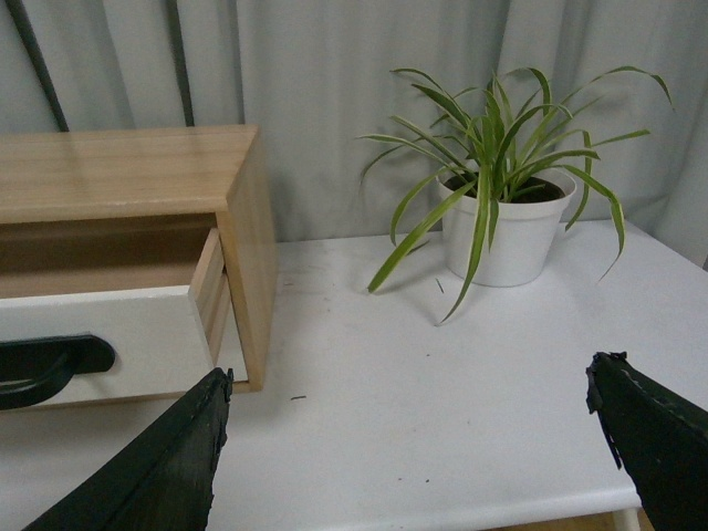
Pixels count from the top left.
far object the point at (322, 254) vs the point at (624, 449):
The point at (322, 254)
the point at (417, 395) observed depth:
447 mm
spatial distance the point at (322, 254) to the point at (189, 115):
275 mm
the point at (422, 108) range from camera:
633 mm
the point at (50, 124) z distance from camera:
587 mm
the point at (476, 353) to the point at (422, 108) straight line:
356 mm
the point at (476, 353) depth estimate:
498 mm
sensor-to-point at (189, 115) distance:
613 mm
